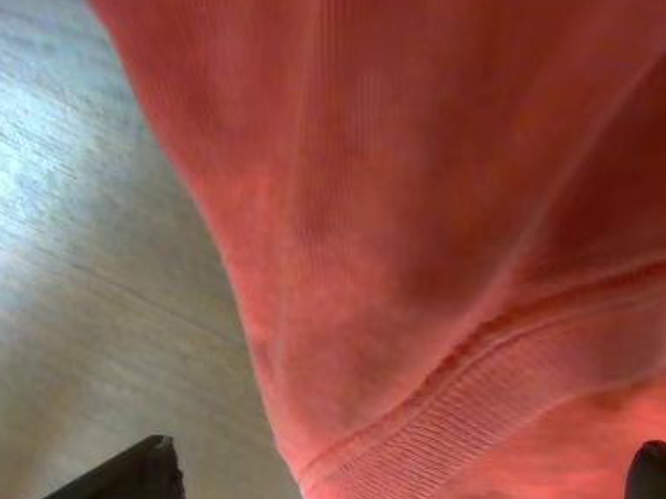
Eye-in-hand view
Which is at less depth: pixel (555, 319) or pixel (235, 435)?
pixel (555, 319)
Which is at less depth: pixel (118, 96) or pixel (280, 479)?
pixel (118, 96)
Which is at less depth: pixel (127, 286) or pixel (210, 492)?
pixel (127, 286)
